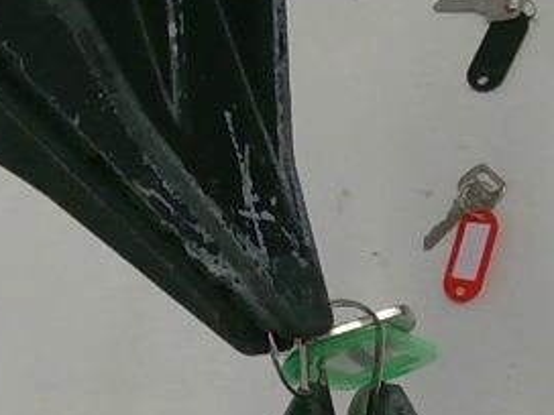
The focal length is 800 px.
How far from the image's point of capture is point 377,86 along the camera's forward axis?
462 millimetres

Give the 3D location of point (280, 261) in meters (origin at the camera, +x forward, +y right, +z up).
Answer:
(0.116, 0.001, -0.008)

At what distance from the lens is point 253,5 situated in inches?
5.20

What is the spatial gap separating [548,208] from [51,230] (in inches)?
13.18

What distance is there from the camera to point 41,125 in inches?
4.16

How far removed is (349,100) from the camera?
0.469m

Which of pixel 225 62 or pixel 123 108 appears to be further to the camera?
pixel 225 62

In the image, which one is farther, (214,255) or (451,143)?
(451,143)

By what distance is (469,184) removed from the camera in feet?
1.346

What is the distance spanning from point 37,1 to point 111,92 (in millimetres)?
12

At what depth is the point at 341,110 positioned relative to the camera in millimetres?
470

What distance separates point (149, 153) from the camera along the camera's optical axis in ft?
0.339

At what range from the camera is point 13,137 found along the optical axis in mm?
106

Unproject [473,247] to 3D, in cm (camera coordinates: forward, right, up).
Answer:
(39.6, 9.9, -2.0)

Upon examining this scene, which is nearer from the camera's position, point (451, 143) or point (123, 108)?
point (123, 108)

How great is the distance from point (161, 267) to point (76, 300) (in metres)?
0.433

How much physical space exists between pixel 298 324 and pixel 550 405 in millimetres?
276

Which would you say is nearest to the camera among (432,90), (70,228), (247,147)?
(247,147)

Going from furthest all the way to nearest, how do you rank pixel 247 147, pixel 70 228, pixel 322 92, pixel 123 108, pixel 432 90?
1. pixel 70 228
2. pixel 322 92
3. pixel 432 90
4. pixel 247 147
5. pixel 123 108

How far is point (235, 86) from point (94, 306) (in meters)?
0.413

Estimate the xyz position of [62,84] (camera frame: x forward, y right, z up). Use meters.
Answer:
(0.100, -0.025, 0.014)

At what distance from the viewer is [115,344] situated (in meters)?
0.498
